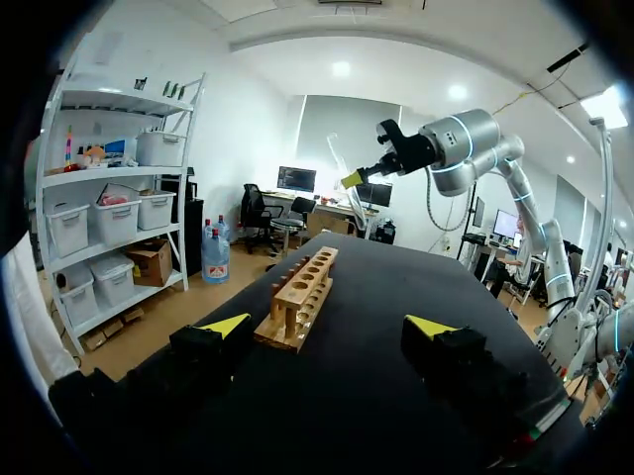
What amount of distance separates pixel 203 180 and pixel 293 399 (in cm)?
232.7

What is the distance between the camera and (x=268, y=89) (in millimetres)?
2283

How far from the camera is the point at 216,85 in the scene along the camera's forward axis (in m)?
1.53

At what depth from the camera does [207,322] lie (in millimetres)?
265

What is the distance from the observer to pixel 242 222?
97.91 inches

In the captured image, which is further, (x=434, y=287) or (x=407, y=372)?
(x=434, y=287)

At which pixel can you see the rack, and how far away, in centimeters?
(302, 295), 25.7 centimeters

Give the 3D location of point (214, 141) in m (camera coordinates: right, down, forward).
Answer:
(-1.239, -1.112, 1.867)

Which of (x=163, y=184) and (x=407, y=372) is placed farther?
(x=163, y=184)

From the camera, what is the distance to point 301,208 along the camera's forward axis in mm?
1998

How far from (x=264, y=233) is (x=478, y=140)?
113.80 inches

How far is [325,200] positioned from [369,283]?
220.7cm

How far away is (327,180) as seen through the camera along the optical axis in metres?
2.97

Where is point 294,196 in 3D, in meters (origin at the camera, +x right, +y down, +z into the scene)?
(-0.448, -0.632, 2.841)

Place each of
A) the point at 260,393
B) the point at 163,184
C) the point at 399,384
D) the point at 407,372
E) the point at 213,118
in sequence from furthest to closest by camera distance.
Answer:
the point at 213,118 → the point at 163,184 → the point at 407,372 → the point at 399,384 → the point at 260,393

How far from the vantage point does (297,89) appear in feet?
8.01

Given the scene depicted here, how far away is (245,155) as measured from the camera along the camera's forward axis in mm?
2413

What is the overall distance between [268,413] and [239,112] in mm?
2744
